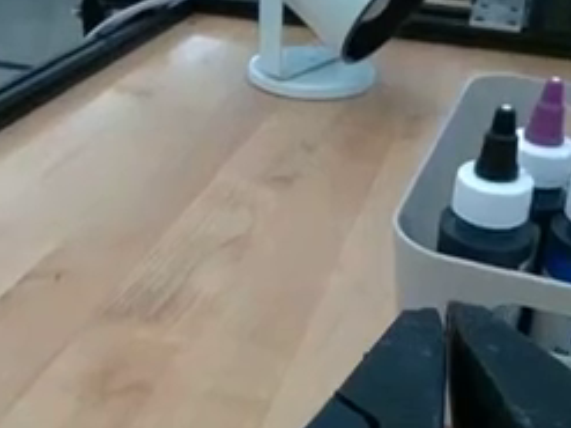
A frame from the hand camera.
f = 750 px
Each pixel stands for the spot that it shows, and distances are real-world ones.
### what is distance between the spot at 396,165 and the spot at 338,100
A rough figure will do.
112 millimeters

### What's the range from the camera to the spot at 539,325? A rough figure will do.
249 millimeters

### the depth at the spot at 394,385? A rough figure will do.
77 millimeters

